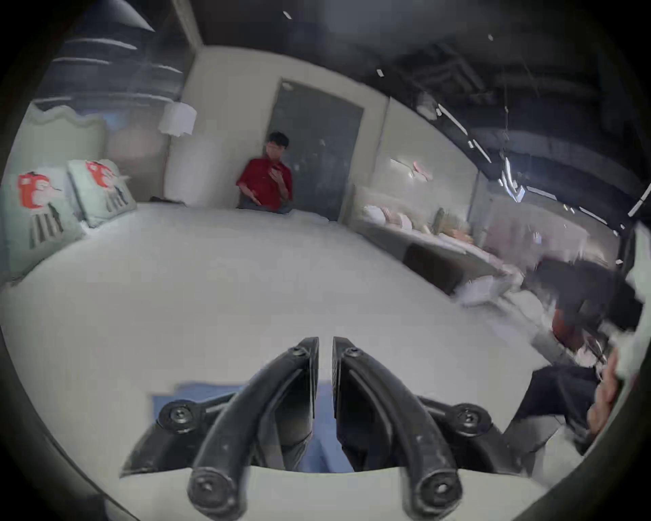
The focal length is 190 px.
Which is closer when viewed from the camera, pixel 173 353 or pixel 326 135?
pixel 173 353

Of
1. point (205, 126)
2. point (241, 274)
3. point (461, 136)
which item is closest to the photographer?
point (241, 274)

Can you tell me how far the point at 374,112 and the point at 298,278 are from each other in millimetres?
3469

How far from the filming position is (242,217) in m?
1.02

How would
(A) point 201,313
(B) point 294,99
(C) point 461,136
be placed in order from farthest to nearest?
(C) point 461,136 > (B) point 294,99 > (A) point 201,313

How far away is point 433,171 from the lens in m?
3.48

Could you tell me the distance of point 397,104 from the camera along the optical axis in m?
2.62

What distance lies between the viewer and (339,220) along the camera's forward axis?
3.26 m

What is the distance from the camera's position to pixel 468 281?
1.44 meters

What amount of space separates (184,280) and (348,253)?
0.64 m

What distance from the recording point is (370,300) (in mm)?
506

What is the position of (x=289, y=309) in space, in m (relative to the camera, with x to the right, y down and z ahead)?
(-0.074, 0.098, 0.385)

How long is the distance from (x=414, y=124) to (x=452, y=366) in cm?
413.7

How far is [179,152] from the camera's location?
1859 mm

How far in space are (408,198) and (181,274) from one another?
12.996 feet

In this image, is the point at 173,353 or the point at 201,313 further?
the point at 201,313

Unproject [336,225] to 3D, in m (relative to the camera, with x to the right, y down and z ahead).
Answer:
(0.086, -0.277, 1.458)

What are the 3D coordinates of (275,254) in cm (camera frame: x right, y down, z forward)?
(-16.8, -2.4, 63.1)

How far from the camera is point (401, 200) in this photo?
11.219 feet

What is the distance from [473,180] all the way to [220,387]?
6.17m

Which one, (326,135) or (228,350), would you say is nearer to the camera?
(228,350)

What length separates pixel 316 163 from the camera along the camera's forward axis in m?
2.72

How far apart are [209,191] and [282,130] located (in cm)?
135.6
